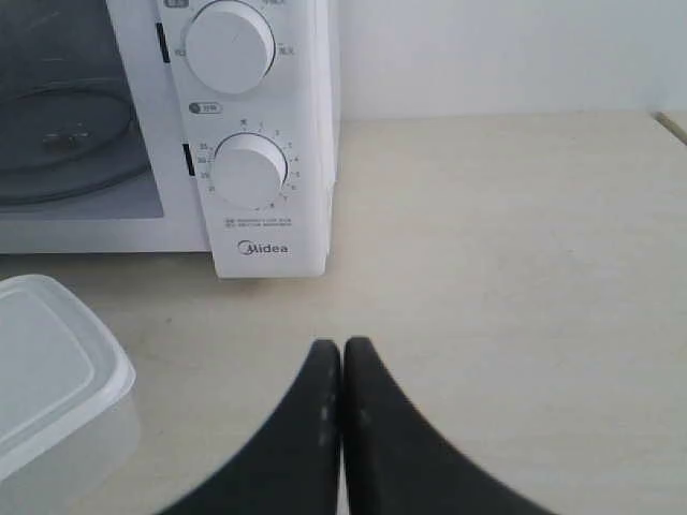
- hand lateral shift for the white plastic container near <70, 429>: 12.4 centimetres left.
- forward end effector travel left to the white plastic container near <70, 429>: 10.1 centimetres.
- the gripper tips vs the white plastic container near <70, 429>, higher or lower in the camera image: Higher.
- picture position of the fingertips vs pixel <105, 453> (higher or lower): Higher.
